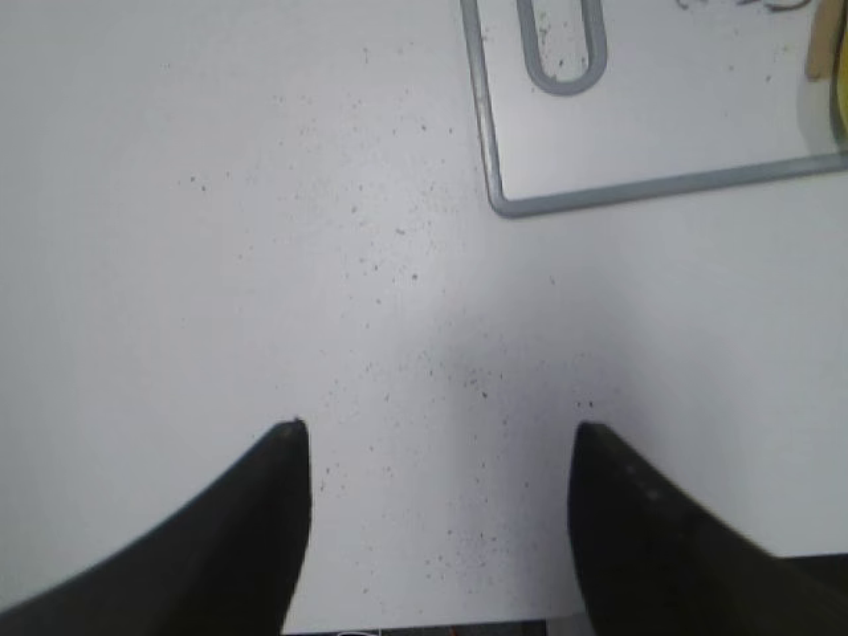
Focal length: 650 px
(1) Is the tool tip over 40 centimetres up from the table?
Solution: no
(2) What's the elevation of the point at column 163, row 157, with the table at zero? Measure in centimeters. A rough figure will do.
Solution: approximately 0 centimetres
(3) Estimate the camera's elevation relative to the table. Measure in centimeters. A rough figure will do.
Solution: approximately 34 centimetres
